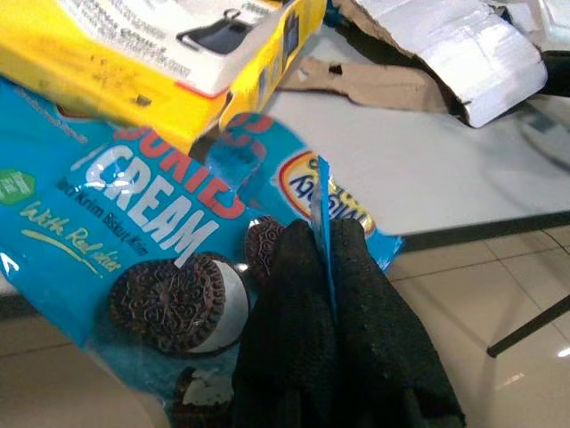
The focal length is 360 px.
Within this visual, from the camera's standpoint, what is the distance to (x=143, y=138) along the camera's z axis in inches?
5.23

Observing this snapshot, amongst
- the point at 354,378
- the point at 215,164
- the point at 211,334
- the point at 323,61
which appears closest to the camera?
the point at 354,378

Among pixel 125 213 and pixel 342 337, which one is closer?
pixel 342 337

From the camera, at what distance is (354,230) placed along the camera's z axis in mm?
85

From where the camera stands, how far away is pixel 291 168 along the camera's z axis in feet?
0.477

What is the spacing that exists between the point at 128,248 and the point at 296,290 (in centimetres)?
6.9

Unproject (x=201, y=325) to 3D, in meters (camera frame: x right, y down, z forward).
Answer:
(-0.024, 0.031, 0.100)

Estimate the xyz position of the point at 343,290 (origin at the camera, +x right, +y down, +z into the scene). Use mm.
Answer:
(10, 14, 66)

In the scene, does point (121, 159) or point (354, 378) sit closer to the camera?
point (354, 378)

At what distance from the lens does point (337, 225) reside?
8.8 cm

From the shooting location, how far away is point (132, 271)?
10.8 centimetres

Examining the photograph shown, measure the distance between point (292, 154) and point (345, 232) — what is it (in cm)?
7.1

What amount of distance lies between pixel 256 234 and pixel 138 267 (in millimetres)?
37

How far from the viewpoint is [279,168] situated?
145mm

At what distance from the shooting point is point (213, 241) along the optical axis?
0.116 m

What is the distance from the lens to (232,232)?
4.65 inches

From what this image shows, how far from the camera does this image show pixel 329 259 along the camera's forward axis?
7.3 cm

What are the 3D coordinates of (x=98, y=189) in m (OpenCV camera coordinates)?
(-0.063, -0.008, 0.120)

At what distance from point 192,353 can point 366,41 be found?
275mm

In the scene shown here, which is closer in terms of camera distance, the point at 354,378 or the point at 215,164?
the point at 354,378

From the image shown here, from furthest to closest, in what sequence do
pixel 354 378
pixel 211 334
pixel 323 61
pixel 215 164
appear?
1. pixel 323 61
2. pixel 215 164
3. pixel 211 334
4. pixel 354 378

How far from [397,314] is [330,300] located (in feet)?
0.039

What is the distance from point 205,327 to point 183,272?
18mm
